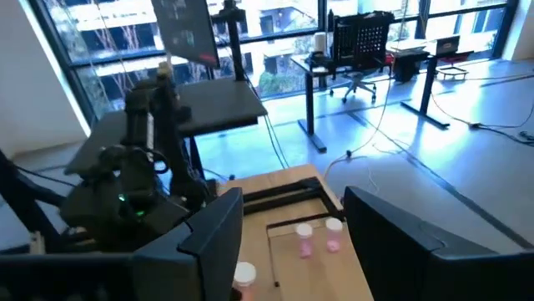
TCP approach distance the pink bottle located at <304, 230>: 0.274 metres
the white cap located at <245, 270> offset from fingertips along pointing direction: 0.169 metres
the pink bottle located at <304, 230> lateral position vs fingertips: 0.043 metres to the right
the white cap located at <245, 270> L/R of the gripper: left
